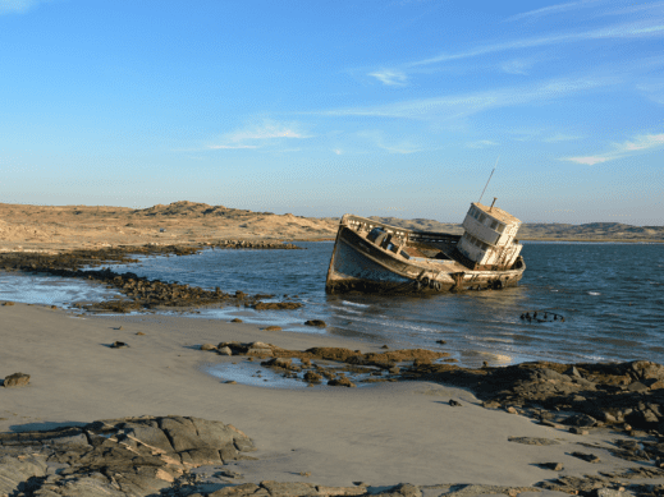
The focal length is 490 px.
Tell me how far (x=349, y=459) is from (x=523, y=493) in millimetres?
2586

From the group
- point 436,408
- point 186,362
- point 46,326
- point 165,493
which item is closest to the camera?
point 165,493

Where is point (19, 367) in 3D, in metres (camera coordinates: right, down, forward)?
(-7.97, 3.04, 12.40)

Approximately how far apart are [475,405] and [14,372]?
11099 millimetres

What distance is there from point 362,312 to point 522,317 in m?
8.64

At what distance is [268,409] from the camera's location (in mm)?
10235

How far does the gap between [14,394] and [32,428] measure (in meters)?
2.54

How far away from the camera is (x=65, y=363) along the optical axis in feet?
43.0

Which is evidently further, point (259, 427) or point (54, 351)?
point (54, 351)

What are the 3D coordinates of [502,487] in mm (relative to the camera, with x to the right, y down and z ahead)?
(2417, 3404, 7077)

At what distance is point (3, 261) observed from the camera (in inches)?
1822

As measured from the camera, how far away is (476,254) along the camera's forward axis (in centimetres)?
3961

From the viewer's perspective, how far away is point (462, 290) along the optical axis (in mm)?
37883

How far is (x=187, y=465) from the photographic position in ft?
22.9

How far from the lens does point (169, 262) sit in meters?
58.6

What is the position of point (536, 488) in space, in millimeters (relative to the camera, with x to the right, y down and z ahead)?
(2936, 3454, 7156)

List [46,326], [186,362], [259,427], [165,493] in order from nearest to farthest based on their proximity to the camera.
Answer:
[165,493] → [259,427] → [186,362] → [46,326]

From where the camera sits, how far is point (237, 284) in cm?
3963

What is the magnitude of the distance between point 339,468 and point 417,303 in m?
24.8

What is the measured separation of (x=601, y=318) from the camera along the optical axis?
2837 cm

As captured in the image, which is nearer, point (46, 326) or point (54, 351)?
point (54, 351)

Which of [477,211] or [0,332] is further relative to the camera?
[477,211]

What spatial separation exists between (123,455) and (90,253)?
2351 inches
